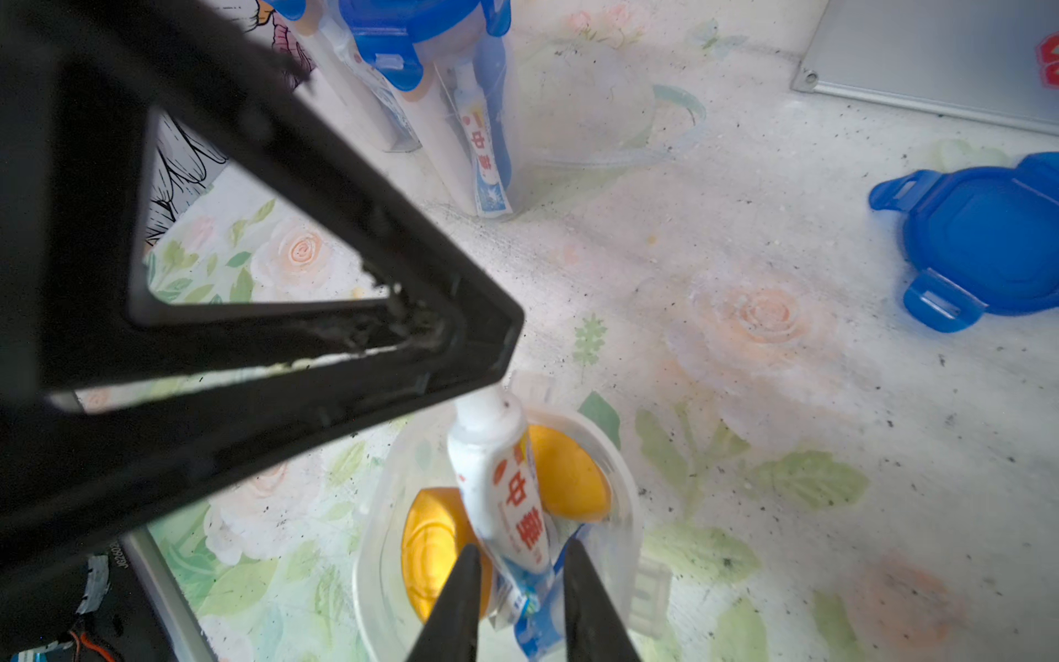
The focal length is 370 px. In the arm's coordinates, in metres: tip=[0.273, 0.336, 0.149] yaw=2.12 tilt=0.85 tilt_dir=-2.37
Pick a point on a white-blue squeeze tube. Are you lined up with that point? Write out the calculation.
White-blue squeeze tube: at (495, 475)
Going straight down, the gripper lands at: (577, 521)
Error right in the image ~ -0.003 m
Error up in the image ~ 0.018 m
Image right, in the arm's axes = (cos(yaw), sin(yaw)) = (cos(2.12), sin(2.12)) = (-0.522, 0.853)
Image up, in the arm's axes = (-sin(yaw), cos(yaw)) = (-0.853, -0.522)
Move = error right * image right + error up * image up = -0.003 * (-0.522, 0.853) + 0.018 * (-0.853, -0.522) = (-0.014, -0.012) m
Goal = tip + move = (0.273, 0.336) + (-0.014, -0.012) = (0.259, 0.324) m
Distance to move = sqrt((-0.014)**2 + (-0.012)**2) = 0.018 m
Lined up (within 0.02 m)? 0.018 < 0.02, so yes
